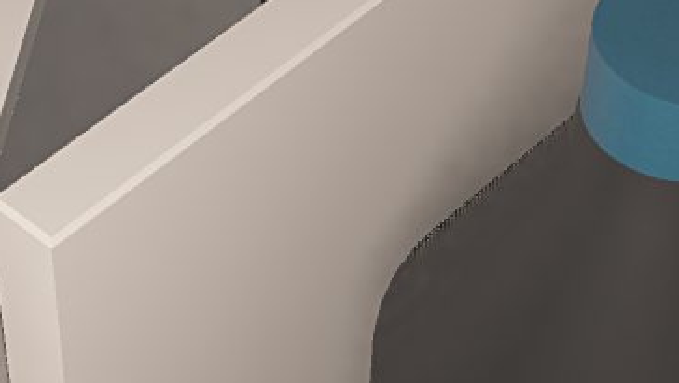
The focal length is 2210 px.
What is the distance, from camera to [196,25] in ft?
2.484

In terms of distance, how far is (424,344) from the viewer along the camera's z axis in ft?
1.196

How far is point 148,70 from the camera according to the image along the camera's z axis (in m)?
0.742

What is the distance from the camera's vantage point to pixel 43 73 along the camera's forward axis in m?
0.739

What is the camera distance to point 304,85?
0.366 m

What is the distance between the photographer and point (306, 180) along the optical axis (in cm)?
38.5

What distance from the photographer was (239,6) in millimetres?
764

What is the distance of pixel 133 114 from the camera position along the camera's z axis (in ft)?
1.149

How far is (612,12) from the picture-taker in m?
0.325
